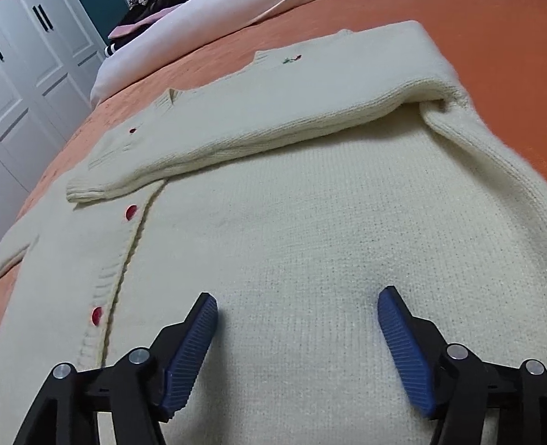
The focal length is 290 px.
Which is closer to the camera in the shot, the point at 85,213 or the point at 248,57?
the point at 85,213

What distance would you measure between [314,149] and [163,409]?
15.6 cm

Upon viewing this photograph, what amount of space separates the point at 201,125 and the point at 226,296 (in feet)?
0.488

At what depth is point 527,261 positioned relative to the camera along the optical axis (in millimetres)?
85

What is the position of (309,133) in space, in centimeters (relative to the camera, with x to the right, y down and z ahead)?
(2.1, -5.4, 17.0)

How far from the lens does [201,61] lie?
1.823 feet

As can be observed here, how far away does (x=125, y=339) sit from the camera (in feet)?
0.456

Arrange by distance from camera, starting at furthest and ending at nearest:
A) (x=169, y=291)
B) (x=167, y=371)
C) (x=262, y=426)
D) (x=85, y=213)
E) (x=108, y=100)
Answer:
(x=108, y=100), (x=85, y=213), (x=169, y=291), (x=262, y=426), (x=167, y=371)

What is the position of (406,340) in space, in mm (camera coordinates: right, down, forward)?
(41, 37, 78)

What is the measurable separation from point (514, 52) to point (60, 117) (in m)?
1.764

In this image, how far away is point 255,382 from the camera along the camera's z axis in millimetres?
104

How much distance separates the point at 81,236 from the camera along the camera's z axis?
226 mm

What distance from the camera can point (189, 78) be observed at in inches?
19.33

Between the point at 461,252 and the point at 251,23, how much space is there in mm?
815

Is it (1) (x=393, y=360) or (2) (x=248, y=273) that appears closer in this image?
(1) (x=393, y=360)

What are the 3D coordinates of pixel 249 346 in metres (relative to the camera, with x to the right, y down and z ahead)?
(-0.011, 0.052, 0.115)

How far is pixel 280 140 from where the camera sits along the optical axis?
17.8cm

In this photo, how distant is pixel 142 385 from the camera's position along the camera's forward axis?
0.211 feet

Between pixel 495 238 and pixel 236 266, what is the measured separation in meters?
0.122

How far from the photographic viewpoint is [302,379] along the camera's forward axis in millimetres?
99

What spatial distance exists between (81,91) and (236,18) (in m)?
1.241

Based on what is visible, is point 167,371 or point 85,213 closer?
point 167,371

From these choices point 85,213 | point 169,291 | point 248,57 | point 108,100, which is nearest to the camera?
point 169,291
